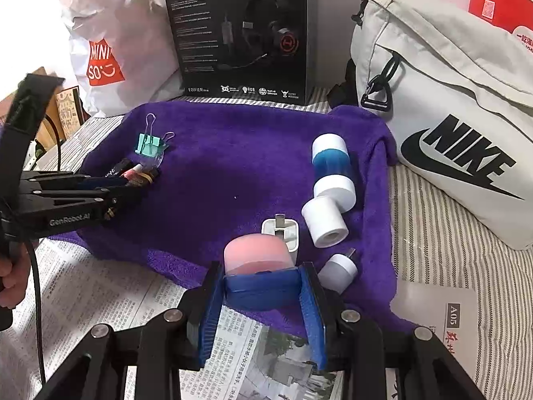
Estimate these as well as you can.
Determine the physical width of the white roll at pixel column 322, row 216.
About 2.7 centimeters.
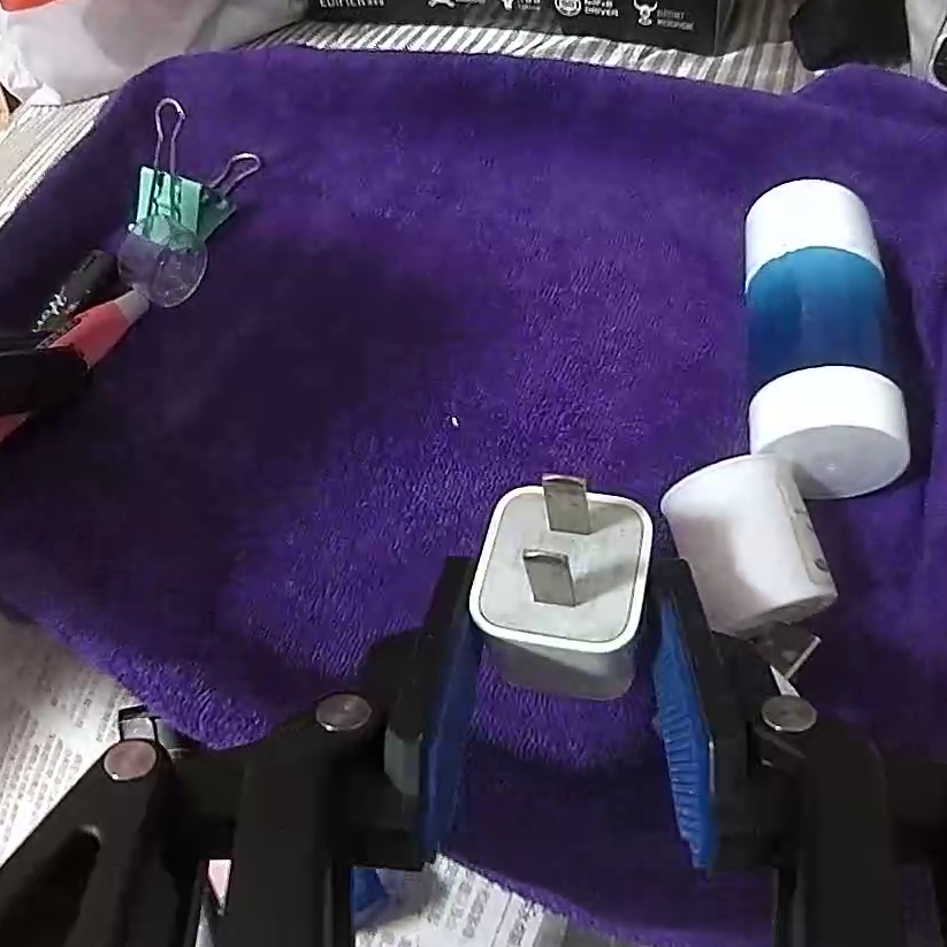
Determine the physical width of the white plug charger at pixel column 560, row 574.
About 2.7 centimeters.
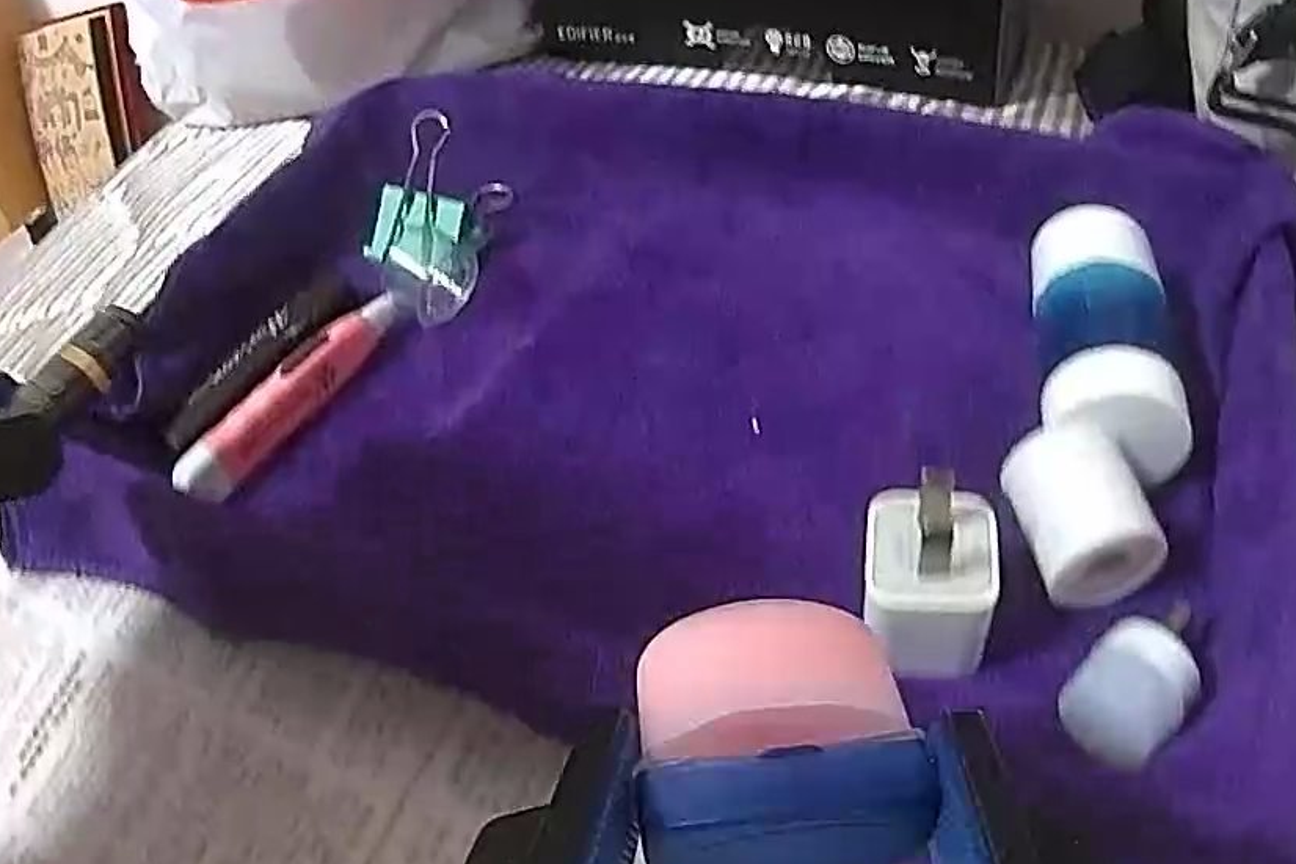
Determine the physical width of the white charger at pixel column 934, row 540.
About 2.7 centimeters.
